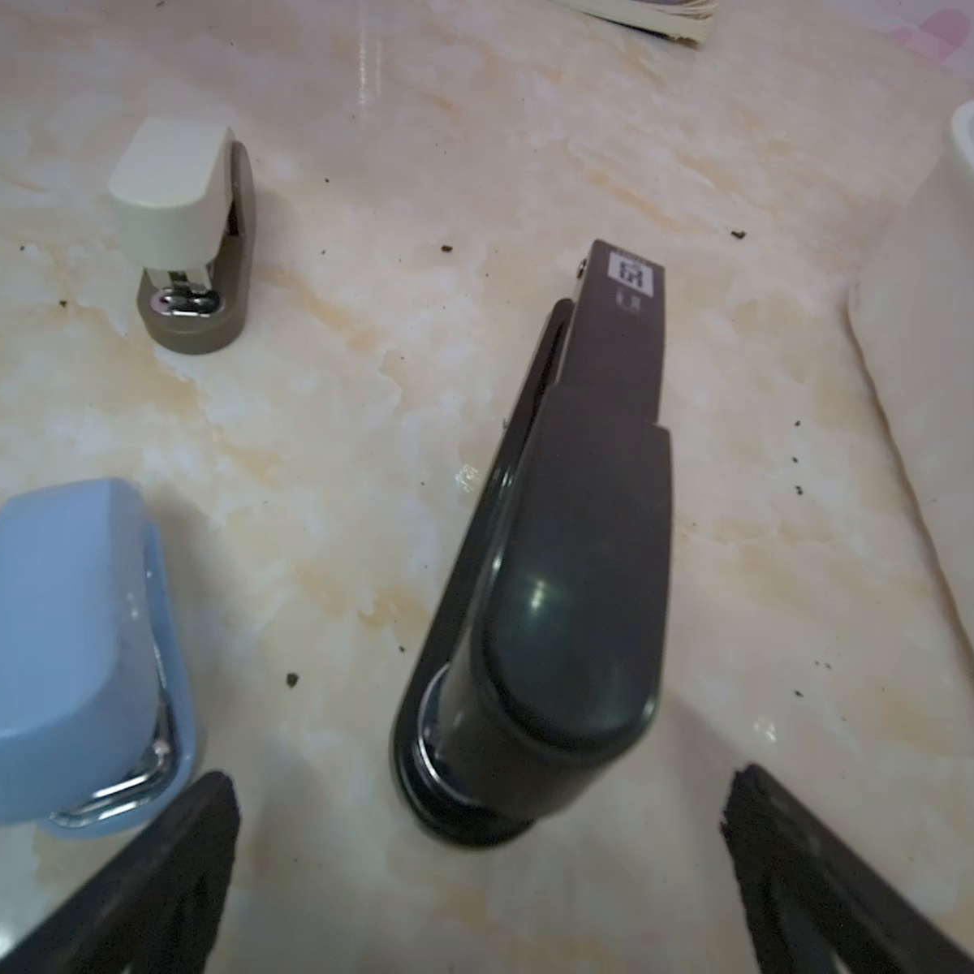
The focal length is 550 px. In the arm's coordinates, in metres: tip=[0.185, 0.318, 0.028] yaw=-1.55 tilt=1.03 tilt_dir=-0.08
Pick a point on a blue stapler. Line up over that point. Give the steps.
Blue stapler: pixel (60, 642)
Going straight down, the gripper lands at: (474, 799)
Error right in the image ≈ -0.067 m
Error up in the image ≈ 0.018 m
Image right, in the arm's axes = (cos(yaw), sin(yaw)) = (cos(-1.55), sin(-1.55)) = (0.021, -1.000)
Image up, in the arm's axes = (-sin(yaw), cos(yaw)) = (1.000, 0.021)
Move = error right · image right + error up · image up = -0.067 · (0.021, -1.000) + 0.018 · (1.000, 0.021) = (0.017, 0.067) m
Target = tip + move = (0.185, 0.318) + (0.017, 0.067) = (0.202, 0.385) m
Distance to move = √(0.017² + 0.067²) = 0.069 m
Lined up before moving (within 0.02 m)? 0.069 ≥ 0.02, so no
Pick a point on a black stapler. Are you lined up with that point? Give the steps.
Black stapler: pixel (575, 549)
Going straight down, the gripper lands at: (474, 799)
Error right in the image ≈ 0.010 m
Error up in the image ≈ 0.029 m
Image right, in the arm's axes = (cos(yaw), sin(yaw)) = (cos(-1.55), sin(-1.55)) = (0.021, -1.000)
Image up, in the arm's axes = (-sin(yaw), cos(yaw)) = (1.000, 0.021)
Move = error right · image right + error up · image up = 0.010 · (0.021, -1.000) + 0.029 · (1.000, 0.021) = (0.029, -0.009) m
Target = tip + move = (0.185, 0.318) + (0.029, -0.009) = (0.214, 0.309) m
Distance to move = √(0.029² + (-0.009)²) = 0.030 m
Lined up (within 0.02 m)? 0.030 ≥ 0.02, so no
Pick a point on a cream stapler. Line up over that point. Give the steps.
Cream stapler: pixel (178, 201)
Going straight down, the gripper lands at: (474, 799)
Error right in the image ≈ -0.074 m
Error up in the image ≈ 0.115 m
Image right, in the arm's axes = (cos(yaw), sin(yaw)) = (cos(-1.55), sin(-1.55)) = (0.021, -1.000)
Image up, in the arm's axes = (-sin(yaw), cos(yaw)) = (1.000, 0.021)
Move = error right · image right + error up · image up = -0.074 · (0.021, -1.000) + 0.115 · (1.000, 0.021) = (0.113, 0.076) m
Target = tip + move = (0.185, 0.318) + (0.113, 0.076) = (0.298, 0.394) m
Distance to move = √(0.113² + 0.076²) = 0.136 m
Lined up before moving (within 0.02 m)? 0.136 ≥ 0.02, so no
